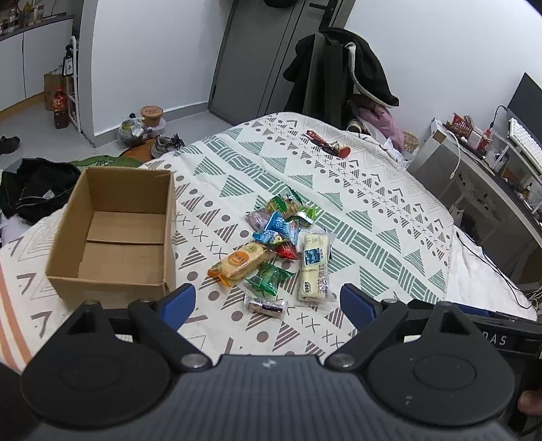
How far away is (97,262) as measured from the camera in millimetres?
313

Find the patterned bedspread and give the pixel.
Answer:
(372, 210)

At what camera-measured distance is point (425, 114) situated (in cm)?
94.1

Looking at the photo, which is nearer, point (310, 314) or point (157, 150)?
point (310, 314)

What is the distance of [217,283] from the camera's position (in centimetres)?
36.0

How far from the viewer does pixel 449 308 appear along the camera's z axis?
7.6 centimetres

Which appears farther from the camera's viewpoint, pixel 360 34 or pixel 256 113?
pixel 256 113

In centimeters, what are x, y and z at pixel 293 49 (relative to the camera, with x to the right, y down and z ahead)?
(14.1, -98.9, 116.1)

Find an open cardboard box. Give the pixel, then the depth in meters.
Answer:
[118, 233], 0.358 meters

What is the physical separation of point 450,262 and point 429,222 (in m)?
0.133

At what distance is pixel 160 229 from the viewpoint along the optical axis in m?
0.387

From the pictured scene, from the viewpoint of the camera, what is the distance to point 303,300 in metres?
0.359

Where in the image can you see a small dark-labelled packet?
(266,307)

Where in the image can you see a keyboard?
(522, 142)

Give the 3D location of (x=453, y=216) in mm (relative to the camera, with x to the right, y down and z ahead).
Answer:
(754, -40, 826)

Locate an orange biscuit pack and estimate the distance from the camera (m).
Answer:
(240, 261), 0.366 m

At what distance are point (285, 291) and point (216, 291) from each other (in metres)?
0.103

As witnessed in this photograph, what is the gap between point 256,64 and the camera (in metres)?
1.334

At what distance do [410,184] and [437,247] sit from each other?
25.9 cm

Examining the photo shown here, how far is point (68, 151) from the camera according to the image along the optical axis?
41.18 inches

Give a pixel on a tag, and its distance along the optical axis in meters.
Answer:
(327, 142), 0.747 meters

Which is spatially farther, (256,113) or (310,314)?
(256,113)

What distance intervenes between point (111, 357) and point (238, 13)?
180.1cm
